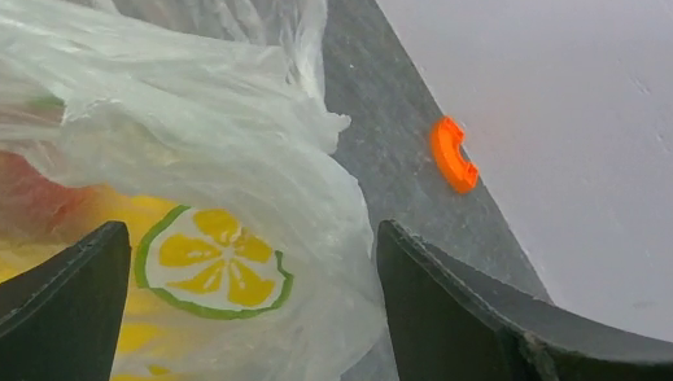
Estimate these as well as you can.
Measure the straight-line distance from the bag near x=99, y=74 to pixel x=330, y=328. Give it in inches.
3.7 inches
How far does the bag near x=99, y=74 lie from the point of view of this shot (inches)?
4.6 inches
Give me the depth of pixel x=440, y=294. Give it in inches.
4.0 inches
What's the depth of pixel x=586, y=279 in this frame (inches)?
25.5 inches
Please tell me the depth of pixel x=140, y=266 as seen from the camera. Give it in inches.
6.7 inches
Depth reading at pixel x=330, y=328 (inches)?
6.4 inches
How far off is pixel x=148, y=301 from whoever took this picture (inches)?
6.8 inches
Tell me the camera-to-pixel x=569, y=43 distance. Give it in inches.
23.3 inches
